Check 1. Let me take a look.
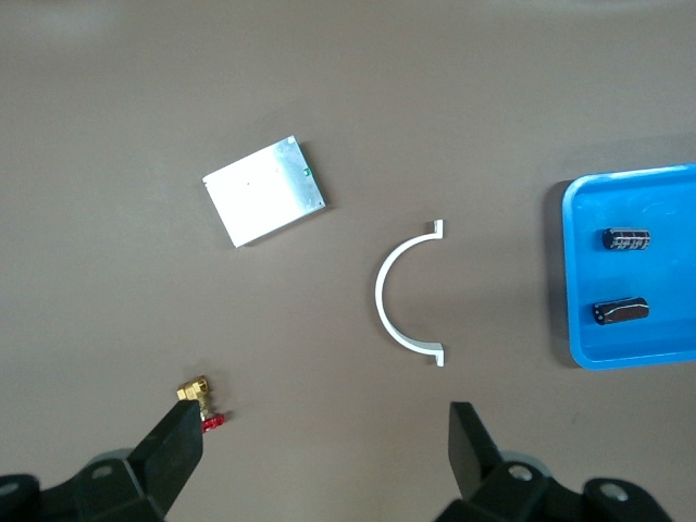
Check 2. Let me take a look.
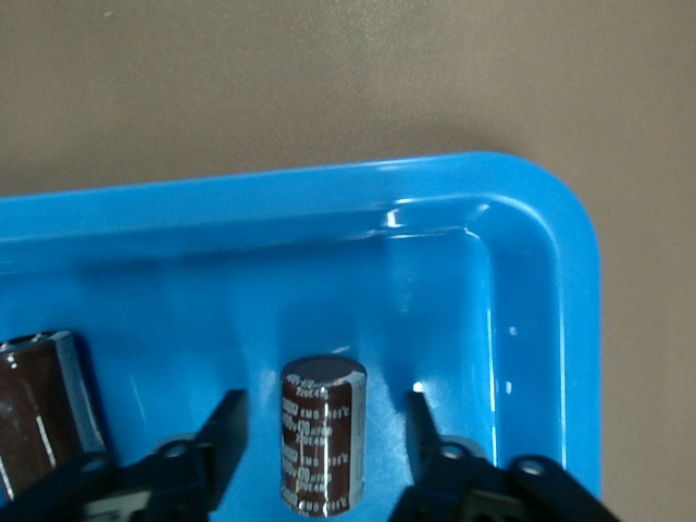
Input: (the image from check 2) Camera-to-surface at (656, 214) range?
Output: I'd say 154 millimeters.
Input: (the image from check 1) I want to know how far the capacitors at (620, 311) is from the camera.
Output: About 565 millimeters from the camera.
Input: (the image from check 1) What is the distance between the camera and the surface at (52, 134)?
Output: Around 570 millimeters.
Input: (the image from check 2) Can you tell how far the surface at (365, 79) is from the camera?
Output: The depth is 147 millimeters.
